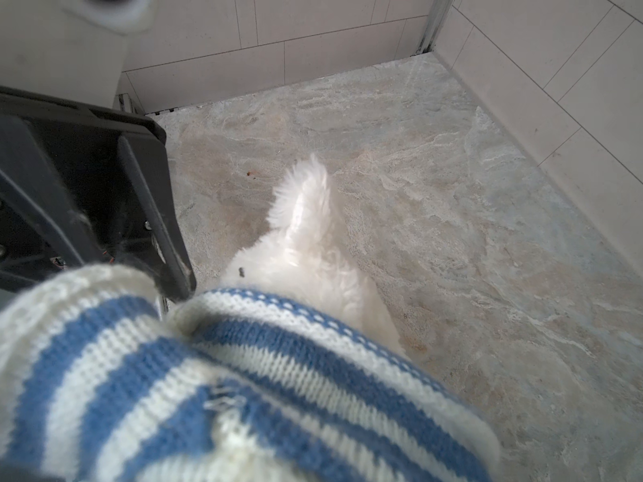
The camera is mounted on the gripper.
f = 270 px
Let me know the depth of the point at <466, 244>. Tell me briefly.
Estimated at 480 mm.

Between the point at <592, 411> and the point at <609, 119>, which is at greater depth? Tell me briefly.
The point at <609, 119> is farther.

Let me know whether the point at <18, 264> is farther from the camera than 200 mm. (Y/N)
N

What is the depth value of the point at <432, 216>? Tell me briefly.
Close to 497 mm.

